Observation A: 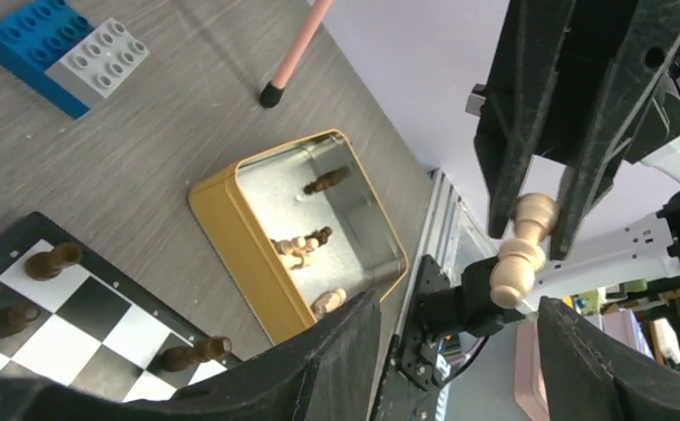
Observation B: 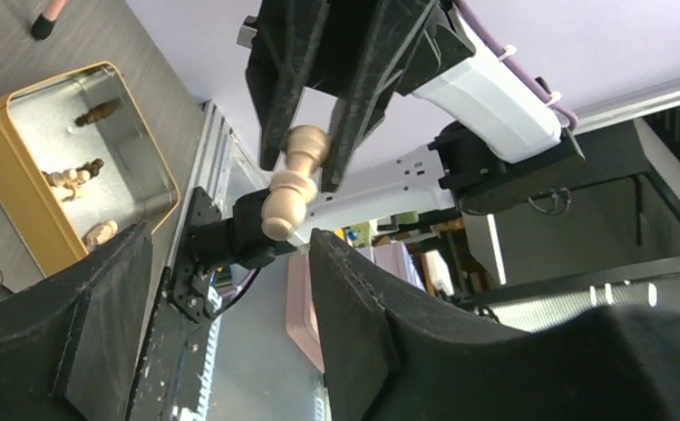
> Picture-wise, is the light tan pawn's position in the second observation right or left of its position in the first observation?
left
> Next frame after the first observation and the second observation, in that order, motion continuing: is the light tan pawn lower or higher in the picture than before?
higher
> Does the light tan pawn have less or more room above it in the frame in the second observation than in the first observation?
less
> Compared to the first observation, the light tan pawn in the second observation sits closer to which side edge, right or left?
left
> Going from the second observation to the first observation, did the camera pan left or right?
left
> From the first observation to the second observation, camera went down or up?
down
